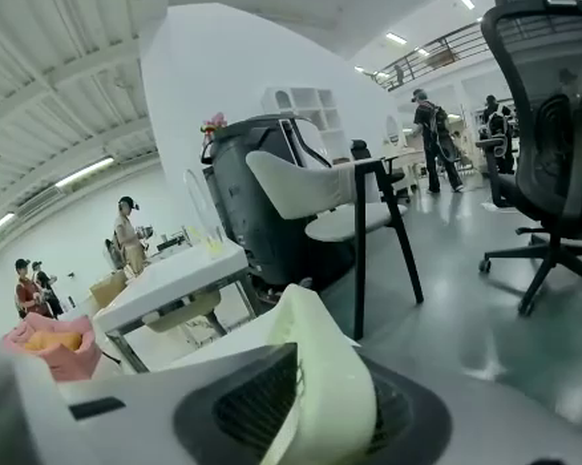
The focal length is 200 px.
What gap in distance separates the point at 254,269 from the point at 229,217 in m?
0.44

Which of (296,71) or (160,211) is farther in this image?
(160,211)

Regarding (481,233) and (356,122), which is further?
(356,122)

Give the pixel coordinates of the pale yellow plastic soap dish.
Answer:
[314,437]

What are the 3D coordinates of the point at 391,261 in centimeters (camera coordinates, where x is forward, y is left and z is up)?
(123.6, -67.2, -18.9)

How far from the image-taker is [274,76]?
93.02 inches

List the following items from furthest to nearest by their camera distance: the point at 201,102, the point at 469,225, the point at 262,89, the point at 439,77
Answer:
the point at 439,77, the point at 262,89, the point at 201,102, the point at 469,225

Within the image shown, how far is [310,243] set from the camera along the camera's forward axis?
3.690 feet

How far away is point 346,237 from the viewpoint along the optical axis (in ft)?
2.18

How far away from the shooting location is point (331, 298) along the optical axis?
1.06 m

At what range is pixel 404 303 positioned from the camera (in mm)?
806

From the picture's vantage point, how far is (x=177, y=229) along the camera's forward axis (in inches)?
166.54

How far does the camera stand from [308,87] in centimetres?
241.7

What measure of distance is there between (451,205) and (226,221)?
2.41 m

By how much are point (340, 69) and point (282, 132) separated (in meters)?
2.94

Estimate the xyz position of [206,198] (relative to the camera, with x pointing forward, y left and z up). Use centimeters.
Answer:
(134.9, 58.0, 23.4)

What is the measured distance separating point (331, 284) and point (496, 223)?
56.57 inches

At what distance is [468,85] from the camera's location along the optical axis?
10.041 ft
